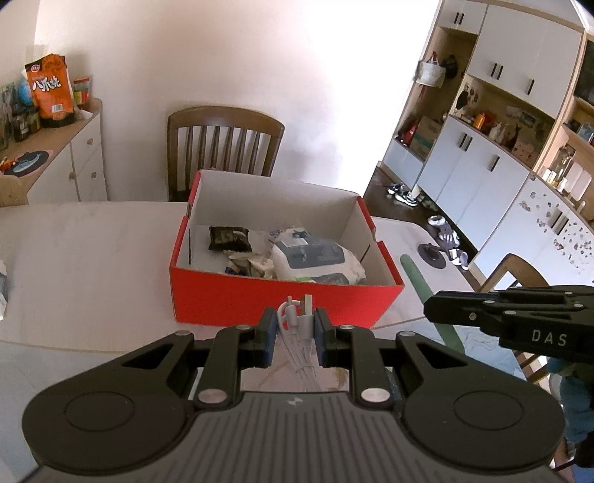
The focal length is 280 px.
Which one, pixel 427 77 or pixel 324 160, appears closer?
pixel 324 160

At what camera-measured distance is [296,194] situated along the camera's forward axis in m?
0.46

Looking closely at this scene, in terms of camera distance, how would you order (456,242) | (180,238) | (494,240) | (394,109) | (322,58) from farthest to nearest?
1. (456,242)
2. (494,240)
3. (394,109)
4. (322,58)
5. (180,238)

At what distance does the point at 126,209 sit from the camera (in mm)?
451

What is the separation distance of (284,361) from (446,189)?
2435mm

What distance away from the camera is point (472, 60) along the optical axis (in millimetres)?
1651

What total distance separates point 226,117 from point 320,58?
438 mm

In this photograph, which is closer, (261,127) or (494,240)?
(261,127)

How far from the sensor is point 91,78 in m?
0.68

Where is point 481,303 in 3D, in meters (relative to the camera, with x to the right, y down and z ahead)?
(0.113, 0.034, 0.138)

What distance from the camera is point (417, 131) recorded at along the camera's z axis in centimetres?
246.7

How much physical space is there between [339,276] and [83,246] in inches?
15.94

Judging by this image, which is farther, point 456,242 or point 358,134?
point 456,242

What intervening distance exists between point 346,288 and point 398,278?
0.09m

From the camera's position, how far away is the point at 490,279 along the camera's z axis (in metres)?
0.81

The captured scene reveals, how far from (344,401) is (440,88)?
3.20 meters

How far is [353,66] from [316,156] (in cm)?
45.1

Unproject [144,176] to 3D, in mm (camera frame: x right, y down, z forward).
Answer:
(-645, -305, 1048)

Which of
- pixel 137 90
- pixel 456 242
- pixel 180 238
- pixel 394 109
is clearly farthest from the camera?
pixel 456 242

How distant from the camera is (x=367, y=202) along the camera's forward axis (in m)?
2.43

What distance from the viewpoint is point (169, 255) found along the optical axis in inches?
15.97

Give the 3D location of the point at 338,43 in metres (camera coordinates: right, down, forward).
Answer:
(0.174, -0.796, 0.863)

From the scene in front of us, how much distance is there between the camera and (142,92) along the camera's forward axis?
805 mm
